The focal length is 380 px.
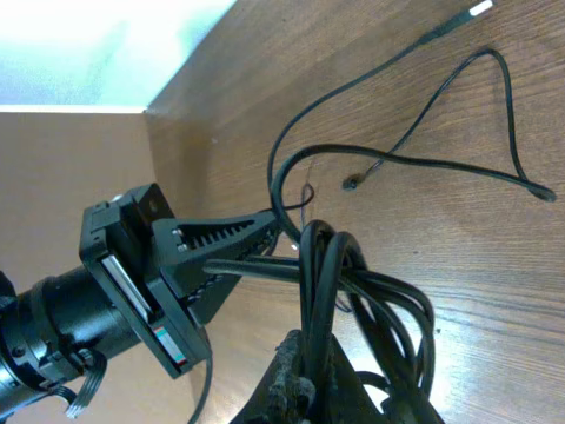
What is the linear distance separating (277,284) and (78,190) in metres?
0.582

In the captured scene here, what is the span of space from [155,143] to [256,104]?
48.5 centimetres

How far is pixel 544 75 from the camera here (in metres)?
0.229

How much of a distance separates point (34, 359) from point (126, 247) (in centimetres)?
7.1

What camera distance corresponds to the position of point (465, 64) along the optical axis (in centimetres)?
27.1

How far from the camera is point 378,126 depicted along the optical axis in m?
0.351

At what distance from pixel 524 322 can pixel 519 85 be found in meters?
0.166

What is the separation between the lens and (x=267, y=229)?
238mm

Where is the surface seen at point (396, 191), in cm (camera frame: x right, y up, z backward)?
(10.5, 1.9, -34.4)

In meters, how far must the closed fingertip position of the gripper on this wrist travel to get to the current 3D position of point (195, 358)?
0.153

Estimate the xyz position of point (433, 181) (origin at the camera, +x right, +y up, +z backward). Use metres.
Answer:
(0.126, 0.025, -0.308)

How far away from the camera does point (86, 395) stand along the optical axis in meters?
0.218

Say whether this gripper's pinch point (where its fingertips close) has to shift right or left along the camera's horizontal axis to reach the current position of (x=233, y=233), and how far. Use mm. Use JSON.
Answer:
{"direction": "left", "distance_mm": 37}

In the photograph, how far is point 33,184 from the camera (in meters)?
0.847

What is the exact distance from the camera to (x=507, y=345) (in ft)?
0.892

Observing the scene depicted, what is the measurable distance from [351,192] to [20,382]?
0.299m

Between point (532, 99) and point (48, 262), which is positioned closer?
point (532, 99)

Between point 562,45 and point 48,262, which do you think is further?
point 48,262

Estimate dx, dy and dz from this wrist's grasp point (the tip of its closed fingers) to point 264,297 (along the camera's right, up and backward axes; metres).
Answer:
(-0.034, -0.094, -0.489)

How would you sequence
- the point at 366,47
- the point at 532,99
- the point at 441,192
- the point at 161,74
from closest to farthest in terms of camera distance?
the point at 532,99 < the point at 441,192 < the point at 366,47 < the point at 161,74

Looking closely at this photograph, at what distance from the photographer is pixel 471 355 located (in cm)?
29.9

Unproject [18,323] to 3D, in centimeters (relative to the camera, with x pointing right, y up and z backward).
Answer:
(-13.3, -5.6, -20.4)

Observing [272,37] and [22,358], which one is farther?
[272,37]

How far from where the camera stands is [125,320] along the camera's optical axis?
0.209 meters

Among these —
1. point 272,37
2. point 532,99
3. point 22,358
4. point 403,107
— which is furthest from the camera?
point 272,37

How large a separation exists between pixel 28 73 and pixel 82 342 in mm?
662

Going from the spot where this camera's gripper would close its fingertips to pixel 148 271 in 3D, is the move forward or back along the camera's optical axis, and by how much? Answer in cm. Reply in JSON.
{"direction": "forward", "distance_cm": 10.9}
